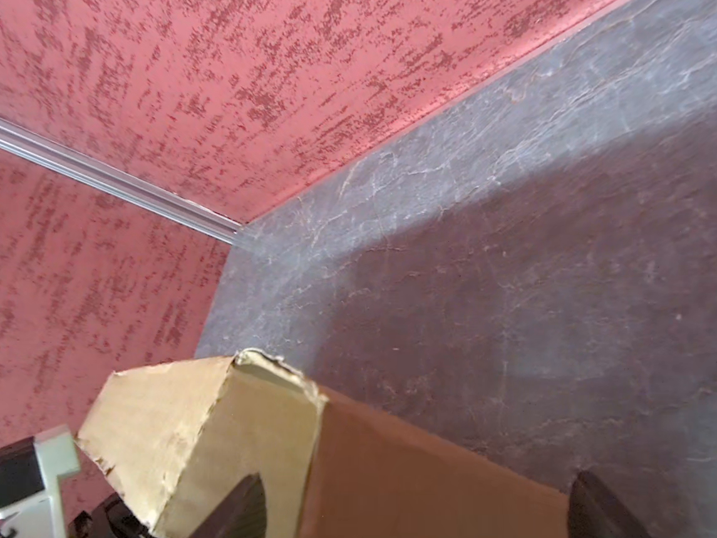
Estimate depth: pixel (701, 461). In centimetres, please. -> It's 14.8 centimetres away.
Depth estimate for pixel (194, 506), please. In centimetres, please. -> Approximately 12.4 centimetres.
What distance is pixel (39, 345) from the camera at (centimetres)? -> 75.0 centimetres or so.
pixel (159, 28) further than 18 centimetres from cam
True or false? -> true
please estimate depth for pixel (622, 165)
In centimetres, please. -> The depth is 21.5 centimetres.
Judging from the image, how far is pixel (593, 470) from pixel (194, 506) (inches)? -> It's about 6.4 inches.
